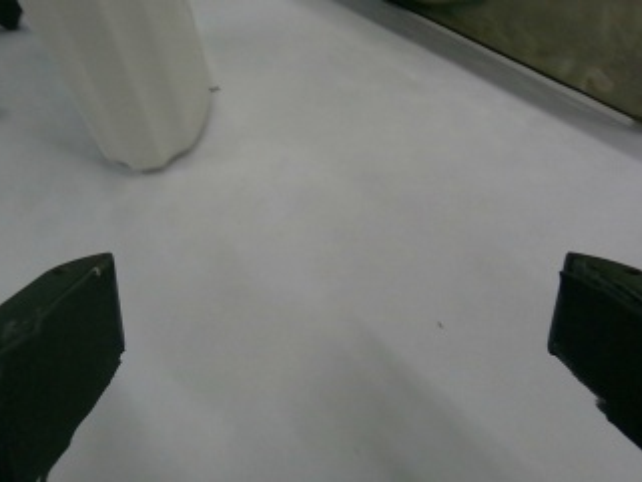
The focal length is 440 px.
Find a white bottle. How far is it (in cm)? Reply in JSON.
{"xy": [123, 45], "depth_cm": 14.9}
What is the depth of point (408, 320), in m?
0.150
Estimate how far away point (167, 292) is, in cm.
16.1
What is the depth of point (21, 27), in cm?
26.6
